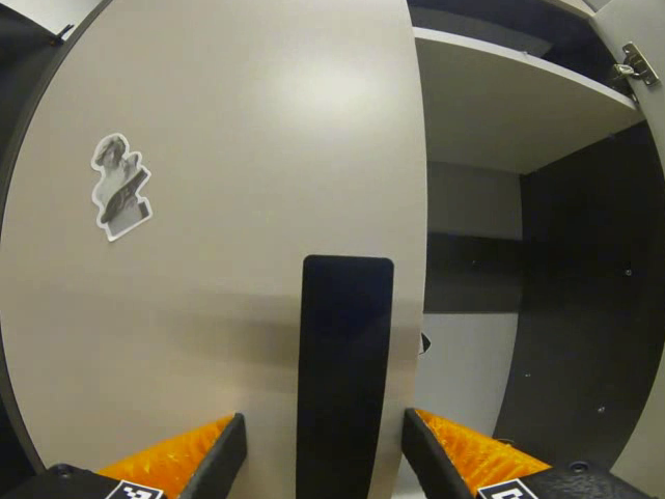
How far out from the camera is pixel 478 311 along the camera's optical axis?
16.51 inches

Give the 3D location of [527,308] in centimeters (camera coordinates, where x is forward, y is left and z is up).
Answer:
(39.3, -26.9, -8.7)

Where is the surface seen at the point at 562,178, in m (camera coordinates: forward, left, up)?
(0.326, -0.279, 0.104)

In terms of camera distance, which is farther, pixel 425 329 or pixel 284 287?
pixel 425 329

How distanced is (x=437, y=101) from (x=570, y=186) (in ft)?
0.665

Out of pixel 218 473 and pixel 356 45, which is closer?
pixel 218 473

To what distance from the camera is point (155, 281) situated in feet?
0.439

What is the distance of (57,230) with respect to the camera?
0.438ft

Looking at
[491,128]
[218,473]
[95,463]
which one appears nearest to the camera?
[218,473]

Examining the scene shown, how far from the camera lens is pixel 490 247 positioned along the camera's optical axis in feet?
1.397

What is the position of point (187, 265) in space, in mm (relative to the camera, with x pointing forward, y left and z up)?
(135, 63, -7)

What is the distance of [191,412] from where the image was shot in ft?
0.421

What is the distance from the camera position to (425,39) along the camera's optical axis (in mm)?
176

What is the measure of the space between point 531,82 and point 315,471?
32.7 cm

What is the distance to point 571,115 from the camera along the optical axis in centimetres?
22.6

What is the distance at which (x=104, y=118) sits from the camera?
140 mm

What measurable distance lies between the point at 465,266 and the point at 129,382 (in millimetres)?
410

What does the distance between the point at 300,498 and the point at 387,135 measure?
0.206m

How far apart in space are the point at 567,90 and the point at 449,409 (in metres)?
0.467

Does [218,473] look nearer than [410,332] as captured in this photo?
Yes

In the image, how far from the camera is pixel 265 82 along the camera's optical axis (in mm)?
145

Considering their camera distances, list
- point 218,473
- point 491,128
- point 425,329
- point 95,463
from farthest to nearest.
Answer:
point 425,329 → point 491,128 → point 95,463 → point 218,473

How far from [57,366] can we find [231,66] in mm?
208
